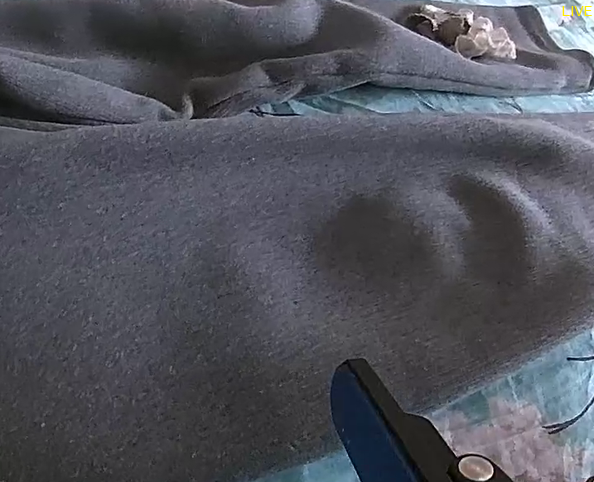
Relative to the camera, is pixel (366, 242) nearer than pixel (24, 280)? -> nope
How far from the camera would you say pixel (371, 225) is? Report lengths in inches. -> ~8.1 inches
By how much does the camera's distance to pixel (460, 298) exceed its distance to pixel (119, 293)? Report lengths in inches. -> ~1.0 inches
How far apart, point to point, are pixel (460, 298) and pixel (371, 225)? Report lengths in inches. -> ~1.8 inches
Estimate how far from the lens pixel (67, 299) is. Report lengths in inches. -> ~6.3 inches
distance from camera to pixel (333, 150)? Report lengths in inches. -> ~8.6 inches
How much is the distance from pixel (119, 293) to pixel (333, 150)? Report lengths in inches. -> ~4.3 inches
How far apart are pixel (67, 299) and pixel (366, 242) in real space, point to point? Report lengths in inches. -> ~4.5 inches
